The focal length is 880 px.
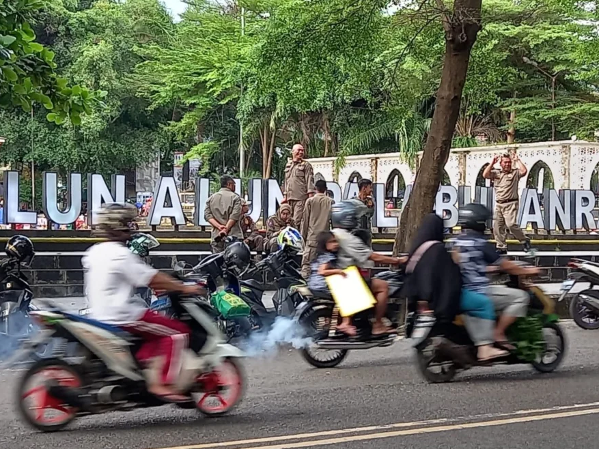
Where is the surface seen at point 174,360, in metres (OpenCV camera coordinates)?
(-0.87, 0.95, 6.16)

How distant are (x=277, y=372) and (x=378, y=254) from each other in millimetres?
1609

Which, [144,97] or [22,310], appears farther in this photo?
[144,97]

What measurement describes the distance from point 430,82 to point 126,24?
1546 centimetres

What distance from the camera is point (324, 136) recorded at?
35497 millimetres

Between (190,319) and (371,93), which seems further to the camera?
(371,93)

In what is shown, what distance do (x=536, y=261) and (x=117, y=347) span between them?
12121 mm

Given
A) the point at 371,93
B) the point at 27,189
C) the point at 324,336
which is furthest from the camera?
the point at 27,189

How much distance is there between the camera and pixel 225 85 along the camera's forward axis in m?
30.7

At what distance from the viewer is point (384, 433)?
20.0 feet

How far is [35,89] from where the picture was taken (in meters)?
8.48

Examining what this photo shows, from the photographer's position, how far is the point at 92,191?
682 inches

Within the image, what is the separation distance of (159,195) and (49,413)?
12.1m

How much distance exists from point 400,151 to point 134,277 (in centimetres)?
2396

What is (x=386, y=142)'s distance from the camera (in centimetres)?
3489

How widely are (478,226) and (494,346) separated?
110 cm

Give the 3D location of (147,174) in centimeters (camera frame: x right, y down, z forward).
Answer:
(-750, -248, 4375)

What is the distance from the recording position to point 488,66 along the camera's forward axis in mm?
15526

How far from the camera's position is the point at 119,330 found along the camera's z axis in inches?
240

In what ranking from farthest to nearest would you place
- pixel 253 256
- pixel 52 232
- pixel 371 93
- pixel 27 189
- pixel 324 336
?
pixel 27 189, pixel 371 93, pixel 52 232, pixel 253 256, pixel 324 336

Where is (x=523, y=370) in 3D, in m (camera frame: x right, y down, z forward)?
(2.19, 1.42, 8.62)

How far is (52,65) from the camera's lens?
338 inches

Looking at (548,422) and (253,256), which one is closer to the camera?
(548,422)
